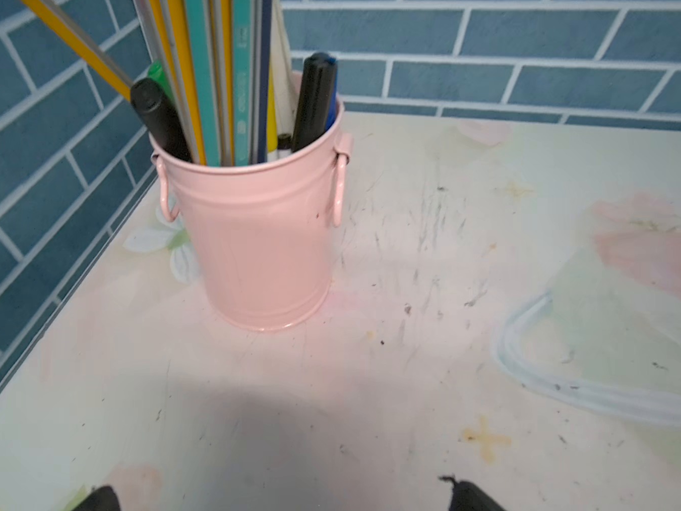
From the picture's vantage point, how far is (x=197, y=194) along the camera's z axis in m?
0.153

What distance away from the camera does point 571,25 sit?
38.4cm

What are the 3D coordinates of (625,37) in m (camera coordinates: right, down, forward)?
(0.249, -0.179, 0.386)

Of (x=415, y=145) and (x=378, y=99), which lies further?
(x=378, y=99)

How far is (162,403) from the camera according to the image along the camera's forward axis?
0.185 metres

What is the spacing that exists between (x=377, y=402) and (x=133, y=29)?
0.429 metres

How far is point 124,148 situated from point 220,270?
0.883 ft

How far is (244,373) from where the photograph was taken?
0.204 meters

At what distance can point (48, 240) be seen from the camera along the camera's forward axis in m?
0.269

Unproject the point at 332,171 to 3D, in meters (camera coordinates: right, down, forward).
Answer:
(-0.006, -0.039, 0.181)

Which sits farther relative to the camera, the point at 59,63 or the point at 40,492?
the point at 59,63

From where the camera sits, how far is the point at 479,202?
1.086 feet

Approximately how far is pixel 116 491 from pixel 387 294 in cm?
20.4

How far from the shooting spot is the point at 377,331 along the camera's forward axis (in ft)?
0.763

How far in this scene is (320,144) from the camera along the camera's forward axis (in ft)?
0.521

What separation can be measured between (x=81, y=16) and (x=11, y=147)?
0.136 m

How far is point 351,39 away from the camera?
405 mm

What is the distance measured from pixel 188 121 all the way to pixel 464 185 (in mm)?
276

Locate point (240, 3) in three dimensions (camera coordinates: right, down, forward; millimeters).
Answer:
(-31, -69, 107)

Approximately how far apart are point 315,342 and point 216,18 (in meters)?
0.169

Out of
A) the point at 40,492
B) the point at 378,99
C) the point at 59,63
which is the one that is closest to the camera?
the point at 40,492

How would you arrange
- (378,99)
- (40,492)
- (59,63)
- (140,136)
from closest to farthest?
(40,492), (59,63), (140,136), (378,99)

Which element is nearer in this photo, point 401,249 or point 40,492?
point 40,492
